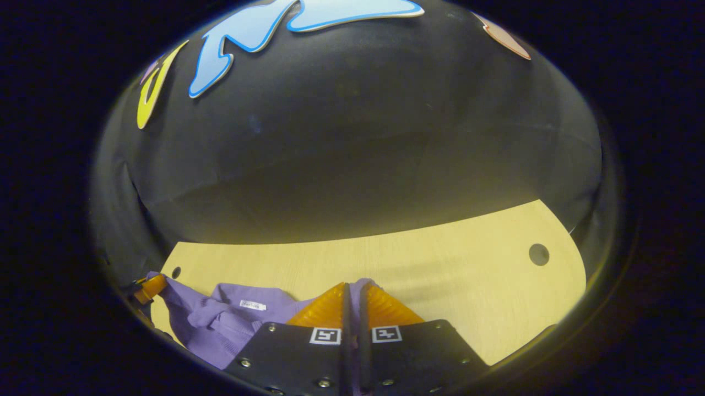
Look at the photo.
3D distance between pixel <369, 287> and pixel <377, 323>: 5.2 centimetres
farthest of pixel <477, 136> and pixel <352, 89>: pixel <477, 136>
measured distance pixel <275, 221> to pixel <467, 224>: 35.0 centimetres
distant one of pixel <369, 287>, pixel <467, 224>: pixel <467, 224>
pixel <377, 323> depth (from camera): 7.4 centimetres
